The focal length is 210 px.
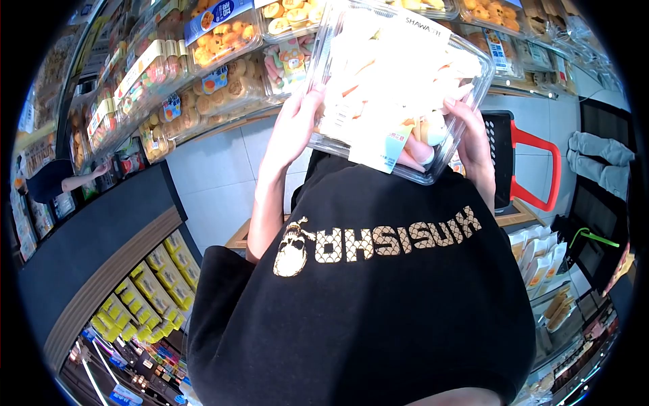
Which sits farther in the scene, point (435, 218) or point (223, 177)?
point (223, 177)

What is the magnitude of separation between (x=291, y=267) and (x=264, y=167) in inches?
5.25

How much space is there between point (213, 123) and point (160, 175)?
1209mm

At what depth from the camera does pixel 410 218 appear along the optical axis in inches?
9.24

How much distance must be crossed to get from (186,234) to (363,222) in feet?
6.833

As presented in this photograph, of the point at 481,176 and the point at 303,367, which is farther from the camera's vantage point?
the point at 481,176

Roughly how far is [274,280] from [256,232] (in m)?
0.137

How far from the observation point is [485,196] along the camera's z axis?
0.238 m

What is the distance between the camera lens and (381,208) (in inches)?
9.42

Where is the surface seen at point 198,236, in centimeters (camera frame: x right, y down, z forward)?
(-130.7, 30.9, 181.7)

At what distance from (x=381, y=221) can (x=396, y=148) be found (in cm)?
9.5

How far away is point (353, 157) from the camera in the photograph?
0.271 meters

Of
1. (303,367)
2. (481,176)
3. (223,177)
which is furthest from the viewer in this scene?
(223,177)

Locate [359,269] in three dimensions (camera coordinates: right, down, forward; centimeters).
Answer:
(3.2, 6.1, 19.3)

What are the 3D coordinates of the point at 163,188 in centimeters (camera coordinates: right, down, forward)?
(-145.6, -15.9, 143.0)

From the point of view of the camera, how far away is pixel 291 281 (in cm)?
18.9

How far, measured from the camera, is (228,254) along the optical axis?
284 millimetres

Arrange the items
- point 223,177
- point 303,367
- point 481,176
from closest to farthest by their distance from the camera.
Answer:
point 303,367, point 481,176, point 223,177

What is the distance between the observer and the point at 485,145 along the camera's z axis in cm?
18.8

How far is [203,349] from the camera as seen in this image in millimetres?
146

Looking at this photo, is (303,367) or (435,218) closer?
(303,367)

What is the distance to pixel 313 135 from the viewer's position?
280mm

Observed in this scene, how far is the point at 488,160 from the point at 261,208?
32.2cm
